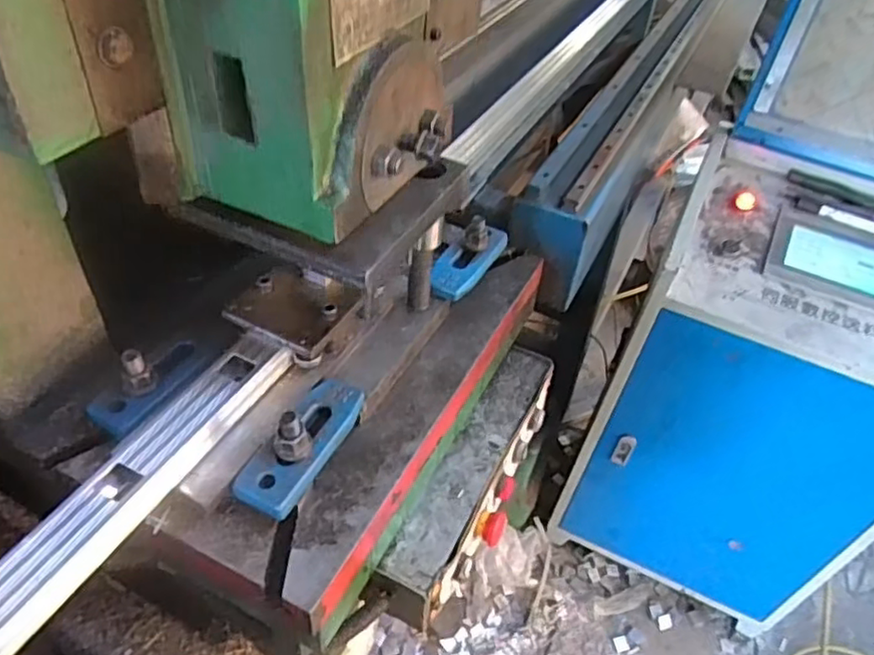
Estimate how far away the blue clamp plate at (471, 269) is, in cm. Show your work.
Endpoints: (496, 228), (433, 296)
True size ≈ 10.8 cm
Apparent size = √((496 − 433)² + (296 − 228)²) = 93 px
Focal length ≈ 670 px
Distance from the camera = focal length × true size / apparent size = 670 × 10.8 / 93 = 77.8 cm
